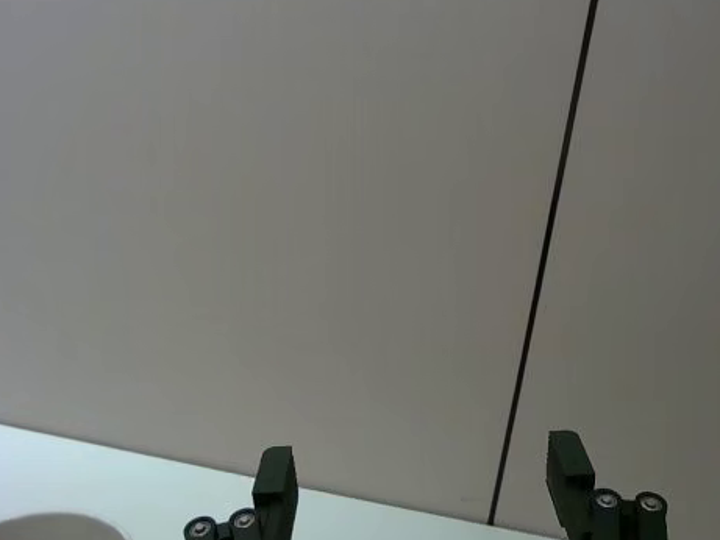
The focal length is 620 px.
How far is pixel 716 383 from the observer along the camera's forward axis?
1.243 feet

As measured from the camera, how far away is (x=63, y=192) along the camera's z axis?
45.4 centimetres

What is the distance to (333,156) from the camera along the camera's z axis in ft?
1.29

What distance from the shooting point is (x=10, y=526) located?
0.28 meters

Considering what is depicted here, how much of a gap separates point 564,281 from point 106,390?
366 millimetres

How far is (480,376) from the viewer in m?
0.42

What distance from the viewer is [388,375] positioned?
1.438 feet

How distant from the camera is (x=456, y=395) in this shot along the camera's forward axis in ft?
1.41

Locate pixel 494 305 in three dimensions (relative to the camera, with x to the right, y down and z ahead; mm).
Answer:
(89, 23, 400)

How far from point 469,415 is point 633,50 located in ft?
0.85

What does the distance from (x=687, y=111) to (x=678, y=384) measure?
17.5 centimetres

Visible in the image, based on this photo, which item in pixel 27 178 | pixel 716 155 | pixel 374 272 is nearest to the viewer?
pixel 716 155

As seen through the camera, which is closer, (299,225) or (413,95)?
(413,95)

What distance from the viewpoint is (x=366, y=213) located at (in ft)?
1.31

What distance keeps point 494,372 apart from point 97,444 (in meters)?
0.34

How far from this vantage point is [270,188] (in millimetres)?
412

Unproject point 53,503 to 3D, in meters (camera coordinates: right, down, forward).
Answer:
(-0.220, 0.169, 0.457)

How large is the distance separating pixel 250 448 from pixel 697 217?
0.36 m

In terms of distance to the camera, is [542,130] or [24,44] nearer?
[542,130]

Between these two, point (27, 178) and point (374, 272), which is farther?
point (27, 178)

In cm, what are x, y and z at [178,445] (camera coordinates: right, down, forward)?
(-14.6, 14.2, 50.7)

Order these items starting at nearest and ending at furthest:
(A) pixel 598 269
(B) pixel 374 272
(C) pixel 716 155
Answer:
1. (C) pixel 716 155
2. (A) pixel 598 269
3. (B) pixel 374 272

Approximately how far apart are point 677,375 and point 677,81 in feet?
0.61
